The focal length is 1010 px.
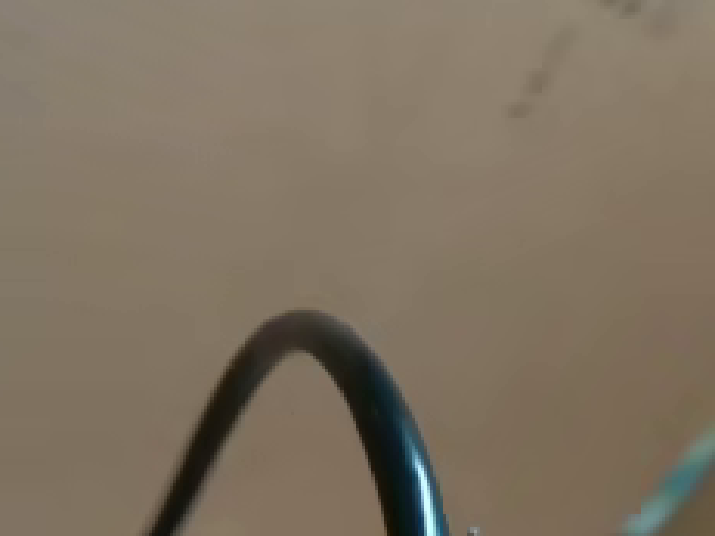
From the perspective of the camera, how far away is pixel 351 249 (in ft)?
2.36

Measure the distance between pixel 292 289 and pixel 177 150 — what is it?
155 mm

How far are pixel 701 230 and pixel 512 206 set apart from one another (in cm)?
27.6

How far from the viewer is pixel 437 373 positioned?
2.838ft

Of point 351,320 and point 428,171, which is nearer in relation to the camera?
point 428,171

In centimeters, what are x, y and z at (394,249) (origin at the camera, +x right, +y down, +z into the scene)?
(2.9, -1.4, 74.4)

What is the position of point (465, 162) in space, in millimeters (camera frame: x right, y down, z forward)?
(80, -76, 731)

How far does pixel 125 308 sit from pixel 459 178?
255 millimetres

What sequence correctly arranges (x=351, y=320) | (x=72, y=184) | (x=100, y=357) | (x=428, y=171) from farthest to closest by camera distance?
(x=351, y=320) > (x=428, y=171) > (x=100, y=357) > (x=72, y=184)

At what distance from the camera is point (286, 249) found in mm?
687

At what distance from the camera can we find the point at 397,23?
2.050 ft

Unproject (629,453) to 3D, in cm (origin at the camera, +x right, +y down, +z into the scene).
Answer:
(32.8, 22.3, 118.1)

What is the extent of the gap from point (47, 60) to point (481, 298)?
42.5 centimetres

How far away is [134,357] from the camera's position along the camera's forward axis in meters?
0.67

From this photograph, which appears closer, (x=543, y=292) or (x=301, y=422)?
(x=301, y=422)

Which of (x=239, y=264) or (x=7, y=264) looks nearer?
(x=7, y=264)

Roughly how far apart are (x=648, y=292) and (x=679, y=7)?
0.32m

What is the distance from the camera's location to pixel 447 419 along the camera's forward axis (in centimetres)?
91.7

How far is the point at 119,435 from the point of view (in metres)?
0.70

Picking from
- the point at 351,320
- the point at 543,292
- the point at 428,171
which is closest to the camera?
the point at 428,171

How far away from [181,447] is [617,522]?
2.413ft

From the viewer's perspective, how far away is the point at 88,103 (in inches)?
21.67

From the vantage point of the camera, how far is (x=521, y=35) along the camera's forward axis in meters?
0.69
